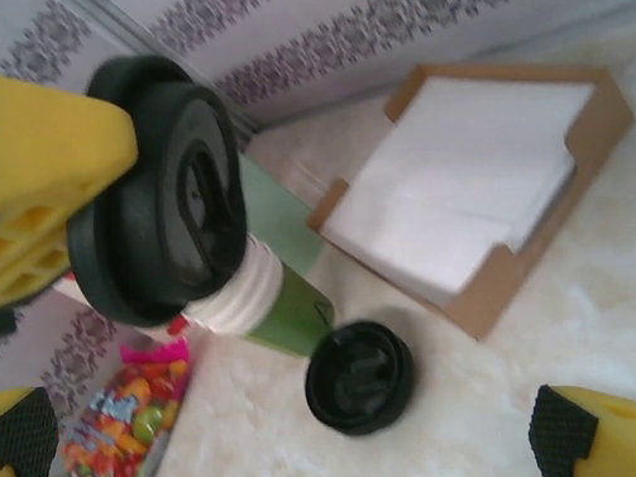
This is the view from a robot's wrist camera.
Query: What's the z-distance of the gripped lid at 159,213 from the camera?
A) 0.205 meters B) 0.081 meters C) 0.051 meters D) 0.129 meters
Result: D
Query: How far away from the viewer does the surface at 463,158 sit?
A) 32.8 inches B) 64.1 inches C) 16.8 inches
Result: C
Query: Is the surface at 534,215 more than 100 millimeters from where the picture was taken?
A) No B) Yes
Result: B
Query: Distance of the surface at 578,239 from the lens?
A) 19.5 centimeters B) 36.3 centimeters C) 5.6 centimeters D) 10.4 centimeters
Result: B
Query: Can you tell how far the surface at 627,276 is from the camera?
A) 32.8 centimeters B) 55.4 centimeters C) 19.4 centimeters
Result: A
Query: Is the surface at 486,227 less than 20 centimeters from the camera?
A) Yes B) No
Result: B
